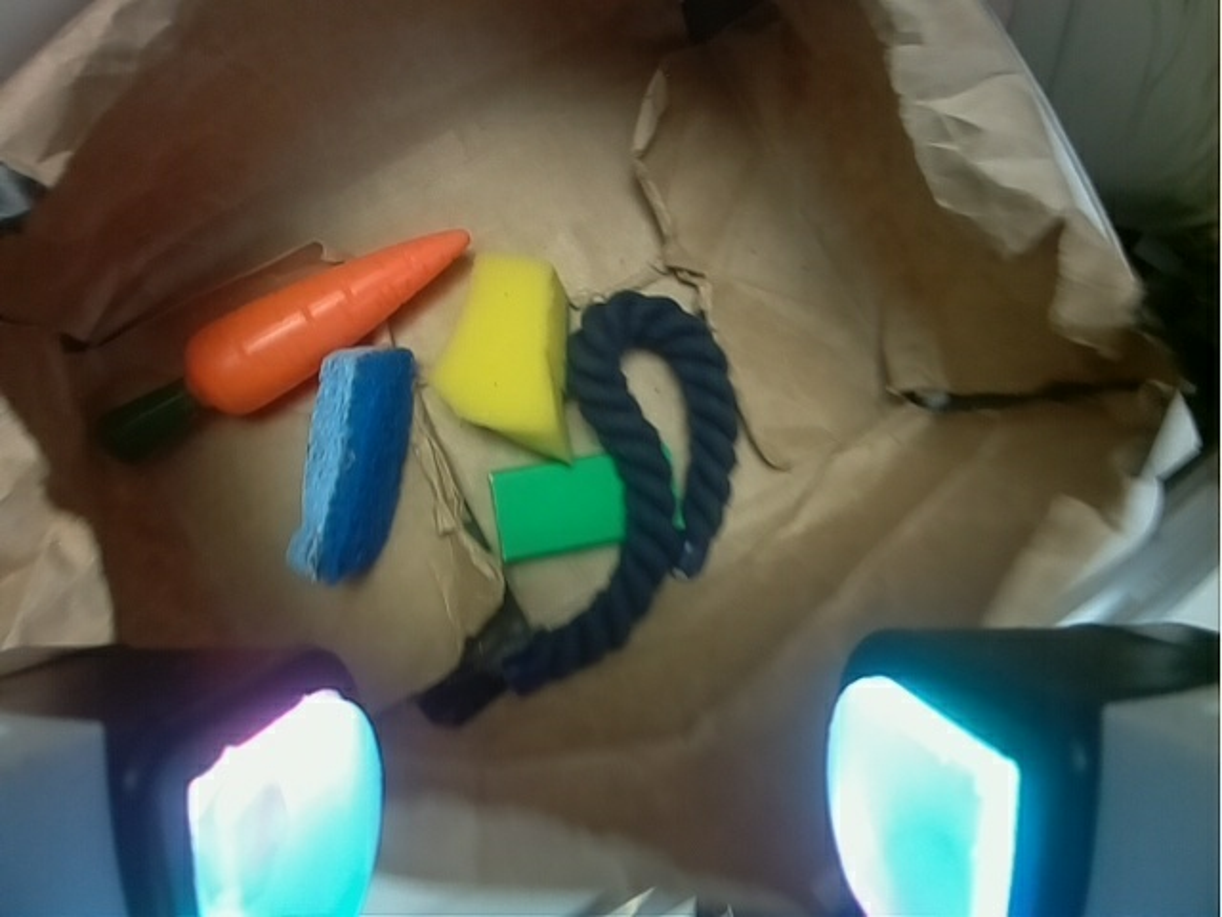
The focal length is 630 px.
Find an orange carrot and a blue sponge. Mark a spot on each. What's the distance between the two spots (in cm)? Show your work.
Orange carrot: at (249, 358), depth ~ 18.4 cm
Blue sponge: at (363, 409), depth ~ 18.7 cm
Gap across the image ~ 3.7 cm
Depth gap = 18.7 - 18.4 = 0.3 cm
Straight-line distance = sqrt(gap across the image**2 + depth gap**2) = sqrt(3.7**2 + 0.3**2) = 3.7 cm
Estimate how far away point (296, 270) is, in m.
0.200
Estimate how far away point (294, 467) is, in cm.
20.7
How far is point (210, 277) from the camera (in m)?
0.205
